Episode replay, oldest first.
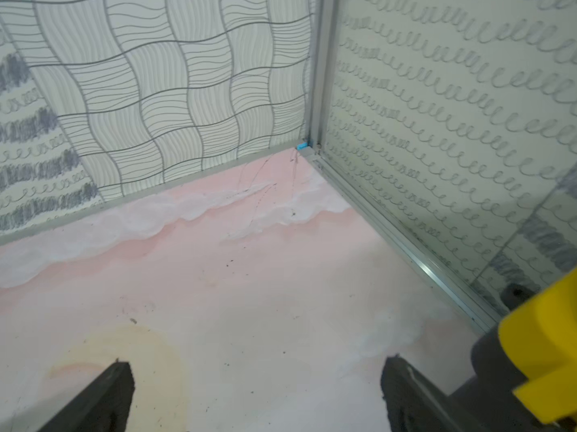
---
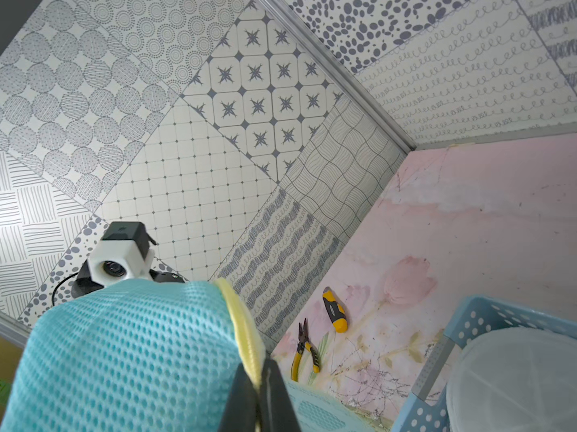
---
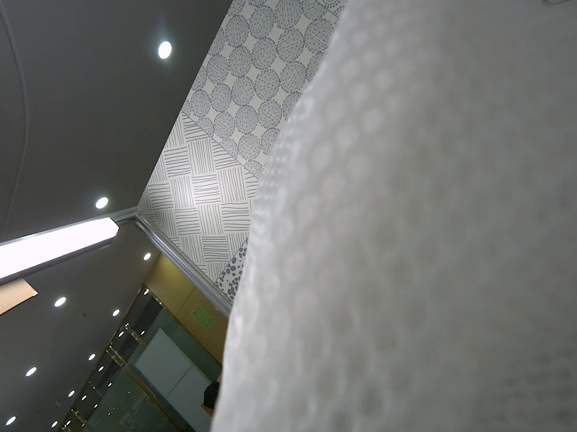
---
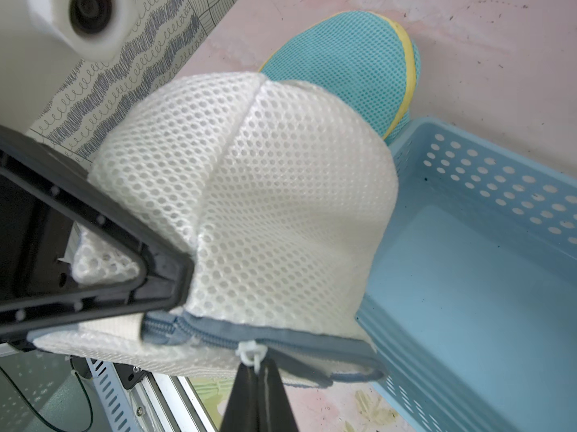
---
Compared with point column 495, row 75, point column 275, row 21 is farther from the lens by 118 mm.
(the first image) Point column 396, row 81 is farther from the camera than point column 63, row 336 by 116 mm.
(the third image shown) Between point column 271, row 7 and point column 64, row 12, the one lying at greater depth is point column 64, row 12.
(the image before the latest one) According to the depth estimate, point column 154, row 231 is 783 mm from the camera.
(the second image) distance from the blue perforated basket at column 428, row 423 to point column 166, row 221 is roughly 640 mm
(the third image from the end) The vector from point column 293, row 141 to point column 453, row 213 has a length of 419 mm.
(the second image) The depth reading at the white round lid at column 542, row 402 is 315 mm.
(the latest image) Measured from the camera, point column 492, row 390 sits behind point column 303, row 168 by 159 mm.
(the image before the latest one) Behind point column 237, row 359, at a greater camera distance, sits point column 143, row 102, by 1877 mm.
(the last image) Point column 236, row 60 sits 477 mm from the camera.
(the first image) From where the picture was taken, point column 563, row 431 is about 128 mm away.
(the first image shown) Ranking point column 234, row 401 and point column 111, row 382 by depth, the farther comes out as point column 234, row 401.
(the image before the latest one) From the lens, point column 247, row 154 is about 678 mm away.
